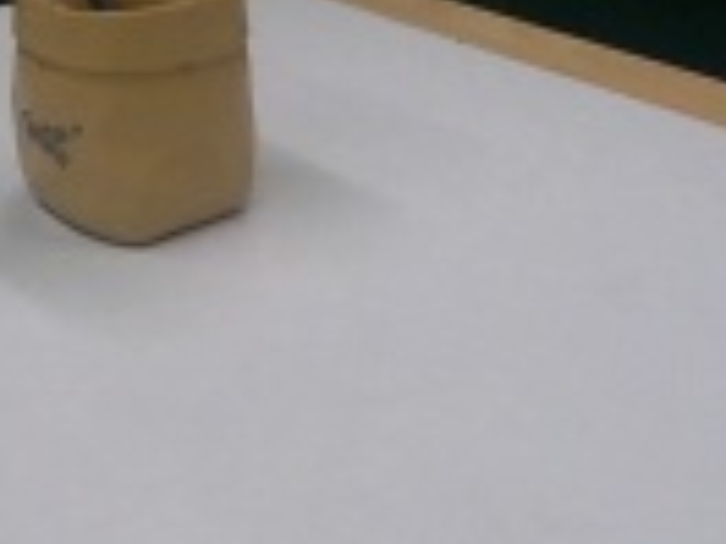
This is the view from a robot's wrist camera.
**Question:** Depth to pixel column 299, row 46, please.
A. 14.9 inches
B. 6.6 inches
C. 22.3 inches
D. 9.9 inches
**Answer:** C. 22.3 inches

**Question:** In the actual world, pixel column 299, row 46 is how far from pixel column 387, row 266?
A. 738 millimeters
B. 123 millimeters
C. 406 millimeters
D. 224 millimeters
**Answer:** D. 224 millimeters

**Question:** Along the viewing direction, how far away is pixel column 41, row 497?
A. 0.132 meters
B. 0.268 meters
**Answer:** B. 0.268 meters

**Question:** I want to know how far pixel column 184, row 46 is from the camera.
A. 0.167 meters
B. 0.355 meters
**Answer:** B. 0.355 meters

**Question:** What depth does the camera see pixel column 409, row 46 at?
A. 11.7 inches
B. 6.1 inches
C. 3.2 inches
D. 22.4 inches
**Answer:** D. 22.4 inches

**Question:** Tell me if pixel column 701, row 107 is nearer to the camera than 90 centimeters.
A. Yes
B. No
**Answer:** A. Yes

